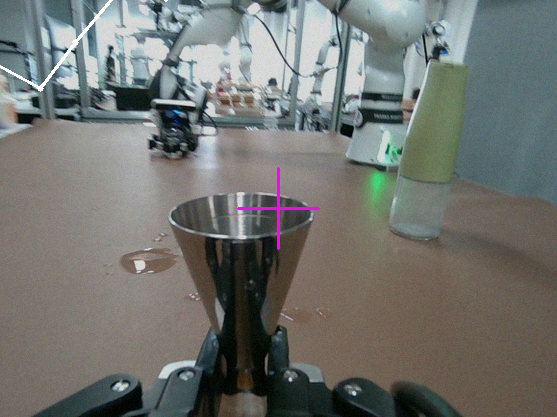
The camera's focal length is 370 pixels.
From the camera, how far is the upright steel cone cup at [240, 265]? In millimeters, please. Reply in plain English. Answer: Roughly 107 mm.
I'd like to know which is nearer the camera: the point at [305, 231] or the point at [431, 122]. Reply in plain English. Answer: The point at [305, 231] is nearer.
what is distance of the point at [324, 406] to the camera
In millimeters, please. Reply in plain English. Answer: It's roughly 109 mm from the lens.
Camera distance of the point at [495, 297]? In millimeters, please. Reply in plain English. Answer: I'd estimate 389 mm.
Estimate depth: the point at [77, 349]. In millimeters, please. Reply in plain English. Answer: 266 mm or so.
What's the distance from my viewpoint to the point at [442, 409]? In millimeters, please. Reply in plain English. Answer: It's about 93 mm away.
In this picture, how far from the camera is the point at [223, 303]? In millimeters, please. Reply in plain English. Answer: About 116 mm from the camera.
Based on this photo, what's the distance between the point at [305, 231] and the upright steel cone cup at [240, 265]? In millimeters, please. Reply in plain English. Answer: About 23 mm, straight-line.
